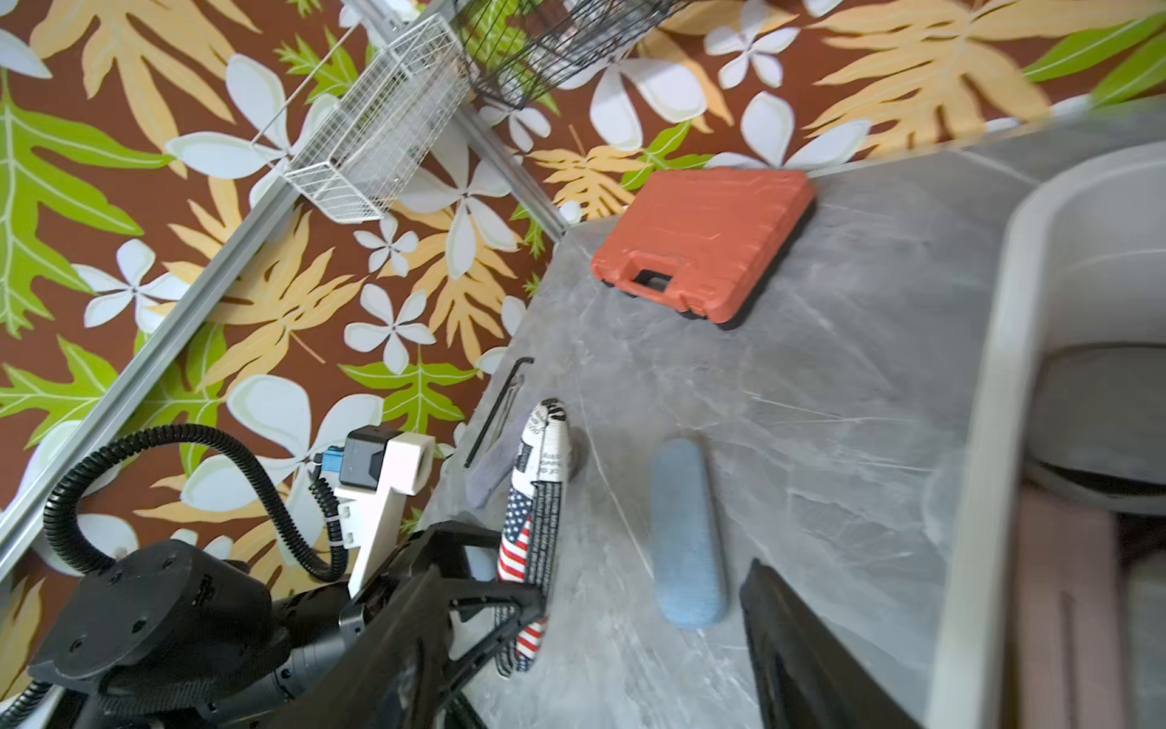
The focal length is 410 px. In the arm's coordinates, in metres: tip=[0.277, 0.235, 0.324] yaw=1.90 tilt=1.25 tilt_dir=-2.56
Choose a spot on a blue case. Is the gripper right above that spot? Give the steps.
Blue case: at (685, 536)
Spot straight below the gripper: (851, 692)
Error right in the image ≈ -0.089 m
Error up in the image ≈ 0.108 m
Image right, in the arm's axes = (cos(yaw), sin(yaw)) = (cos(1.90), sin(1.90)) = (-0.323, 0.946)
Image up, in the arm's axes = (-sin(yaw), cos(yaw)) = (-0.946, -0.323)
Move = error right · image right + error up · image up = -0.089 · (-0.323, 0.946) + 0.108 · (-0.946, -0.323) = (-0.073, -0.119) m
Goal = tip + move = (0.277, 0.235) + (-0.073, -0.119) = (0.204, 0.116) m
Length of the move = √((-0.073)² + (-0.119)²) = 0.140 m
Lined up (within 0.02 m)? 0.140 ≥ 0.02, so no
